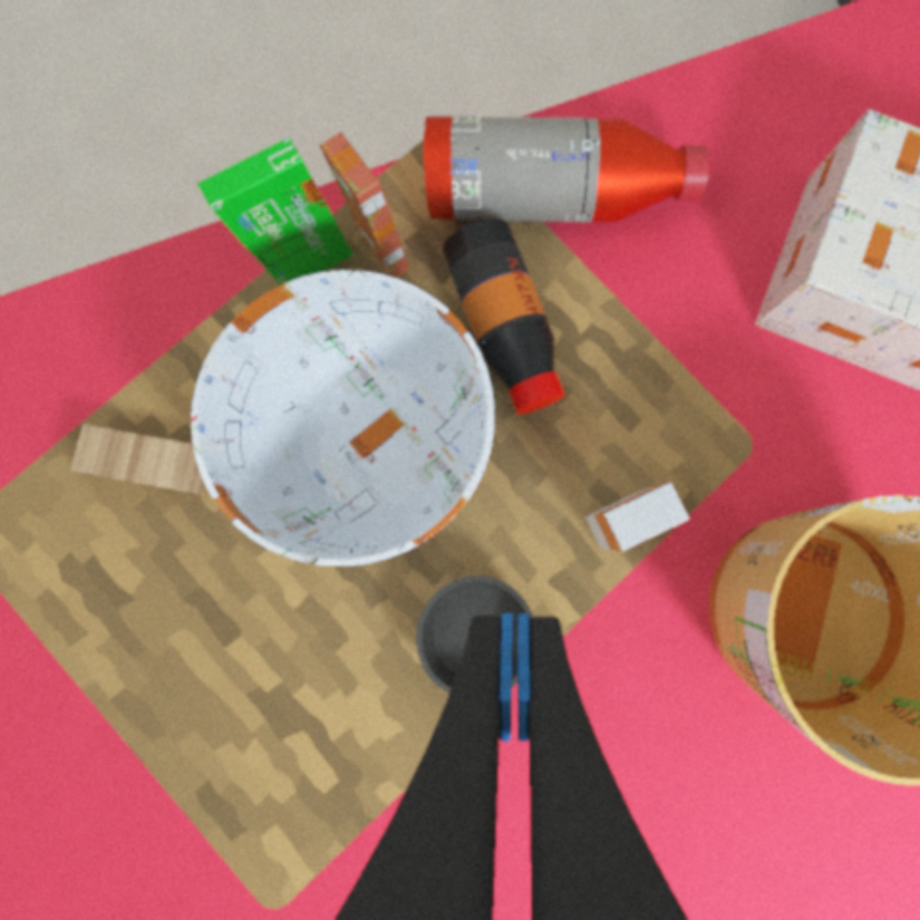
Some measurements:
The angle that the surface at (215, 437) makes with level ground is 85°.
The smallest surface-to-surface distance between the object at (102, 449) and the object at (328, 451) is 1.4 inches.
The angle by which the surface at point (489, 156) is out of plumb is 73°.
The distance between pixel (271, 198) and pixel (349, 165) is 1.7 inches.
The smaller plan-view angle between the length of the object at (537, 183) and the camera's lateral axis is 1°.
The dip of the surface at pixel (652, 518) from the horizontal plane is 0°.
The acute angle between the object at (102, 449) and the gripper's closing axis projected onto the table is 10°.
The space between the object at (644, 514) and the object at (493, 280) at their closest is 2.7 inches.
